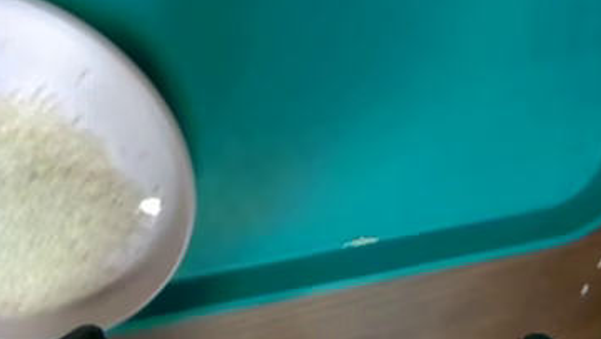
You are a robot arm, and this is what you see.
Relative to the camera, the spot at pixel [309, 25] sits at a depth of 0.24 metres.
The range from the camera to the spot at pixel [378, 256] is 0.30 metres.
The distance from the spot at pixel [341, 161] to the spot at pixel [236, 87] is 0.06 metres.
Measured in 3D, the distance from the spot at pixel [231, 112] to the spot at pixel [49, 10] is 0.09 metres.
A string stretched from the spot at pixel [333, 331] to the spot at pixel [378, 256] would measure 0.07 metres.
